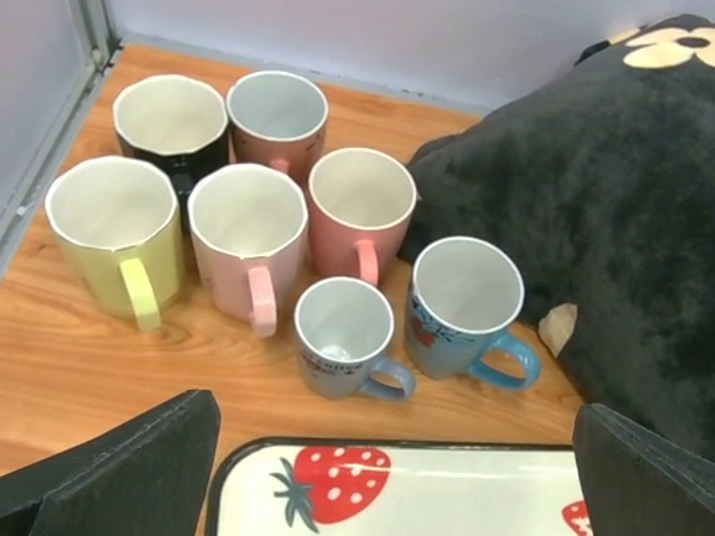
For moving the blue mug at (345, 318) to the pink mug at (246, 201), state the direction in the image: up or down. Up.
Is the width of the pink mug at (246, 201) over 110 mm? True or false? False.
Which lateral direction should the pink mug at (246, 201) be displaced in so that it is horizontally centred in the frame, the camera remaining stationary? Right.
